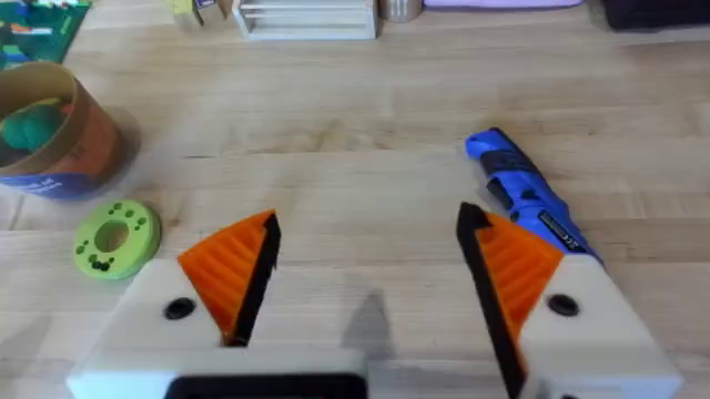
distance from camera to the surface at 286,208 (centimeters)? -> 46.1 cm.
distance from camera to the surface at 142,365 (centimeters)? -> 10.0 cm.
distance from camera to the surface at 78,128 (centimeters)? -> 42.8 cm.
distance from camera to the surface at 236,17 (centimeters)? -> 54.4 cm.
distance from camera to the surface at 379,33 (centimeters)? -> 56.2 cm.
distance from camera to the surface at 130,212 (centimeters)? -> 46.0 cm.
